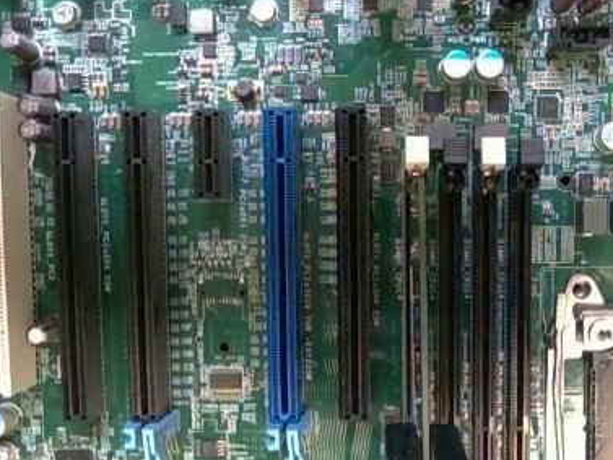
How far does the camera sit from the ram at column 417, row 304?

about 188 millimetres

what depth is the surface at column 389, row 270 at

about 190 millimetres

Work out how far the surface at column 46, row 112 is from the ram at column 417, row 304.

about 122 millimetres

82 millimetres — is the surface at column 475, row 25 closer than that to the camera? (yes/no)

no

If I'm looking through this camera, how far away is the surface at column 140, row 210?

about 193 millimetres

